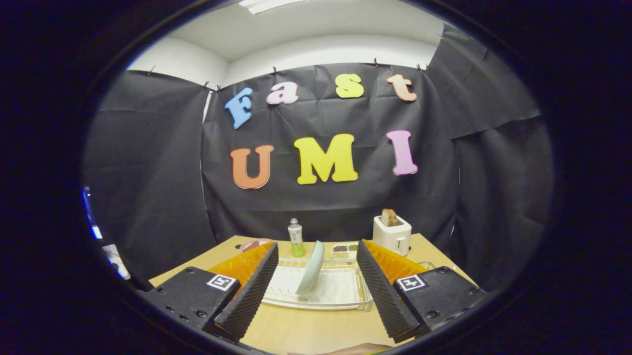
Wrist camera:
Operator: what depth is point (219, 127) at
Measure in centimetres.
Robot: 95.6
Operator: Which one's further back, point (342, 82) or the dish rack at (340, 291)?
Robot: point (342, 82)
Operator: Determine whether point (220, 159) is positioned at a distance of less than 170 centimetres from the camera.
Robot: Yes
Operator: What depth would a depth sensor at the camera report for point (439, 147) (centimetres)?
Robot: 80.2
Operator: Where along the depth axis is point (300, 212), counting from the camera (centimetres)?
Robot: 92.2
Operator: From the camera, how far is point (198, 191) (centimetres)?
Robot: 86.7
